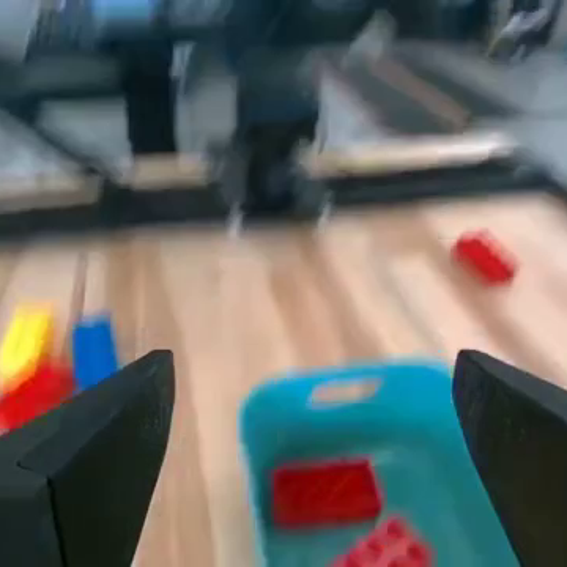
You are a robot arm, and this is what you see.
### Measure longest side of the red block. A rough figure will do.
Approximately 0.06 meters

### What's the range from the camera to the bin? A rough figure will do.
Approximately 0.32 meters

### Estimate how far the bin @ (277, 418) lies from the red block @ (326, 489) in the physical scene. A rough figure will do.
Approximately 0.05 meters

